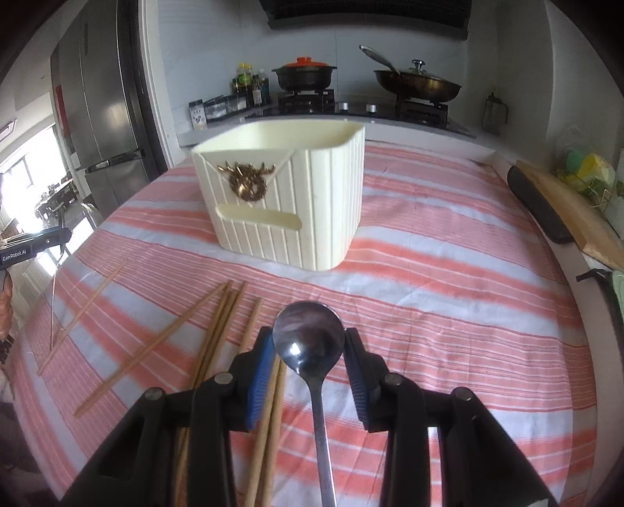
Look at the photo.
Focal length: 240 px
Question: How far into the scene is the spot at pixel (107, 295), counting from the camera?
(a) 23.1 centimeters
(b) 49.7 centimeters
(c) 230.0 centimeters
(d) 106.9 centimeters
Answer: (a)

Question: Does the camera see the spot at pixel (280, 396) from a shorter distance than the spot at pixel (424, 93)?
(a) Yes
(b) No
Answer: (a)

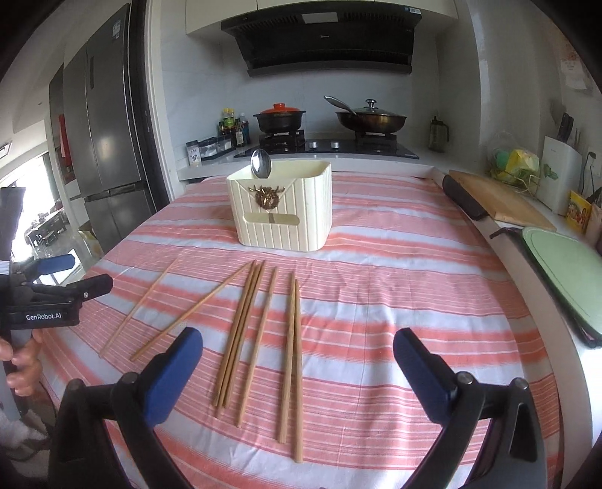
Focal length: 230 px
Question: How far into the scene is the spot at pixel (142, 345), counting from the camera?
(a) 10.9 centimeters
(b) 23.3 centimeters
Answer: (b)

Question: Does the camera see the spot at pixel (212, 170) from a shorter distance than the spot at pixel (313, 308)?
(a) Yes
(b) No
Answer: (b)

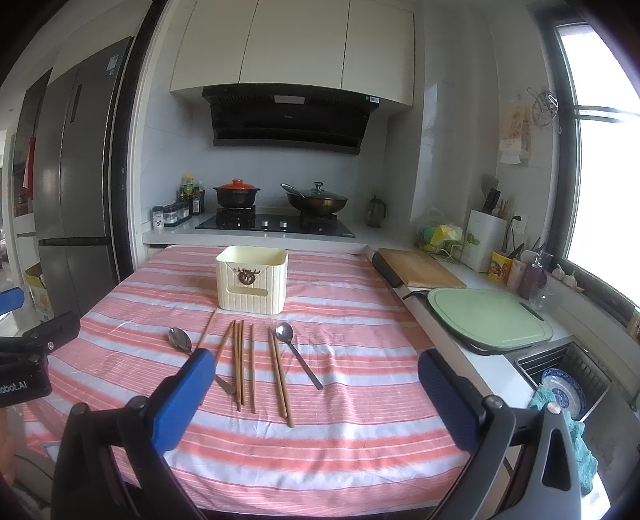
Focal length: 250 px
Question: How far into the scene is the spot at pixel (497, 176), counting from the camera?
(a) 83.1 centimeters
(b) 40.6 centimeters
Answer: (a)

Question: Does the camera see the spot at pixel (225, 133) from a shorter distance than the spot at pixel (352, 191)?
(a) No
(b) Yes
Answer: (b)

